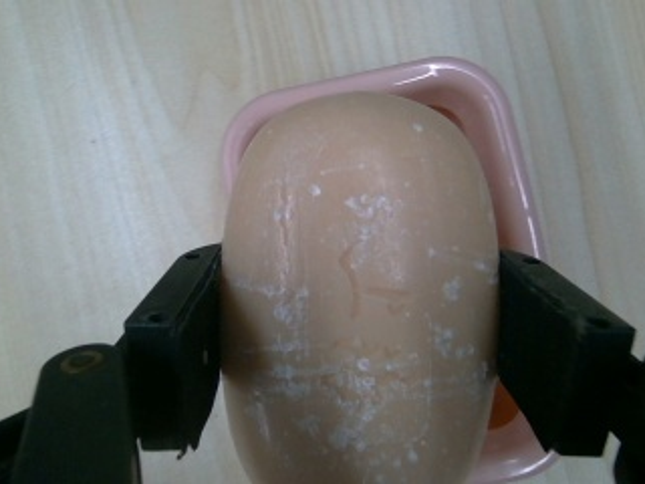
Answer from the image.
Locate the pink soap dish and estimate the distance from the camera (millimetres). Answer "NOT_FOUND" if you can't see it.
(498, 132), 126 mm

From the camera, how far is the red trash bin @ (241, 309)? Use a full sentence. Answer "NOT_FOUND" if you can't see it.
NOT_FOUND

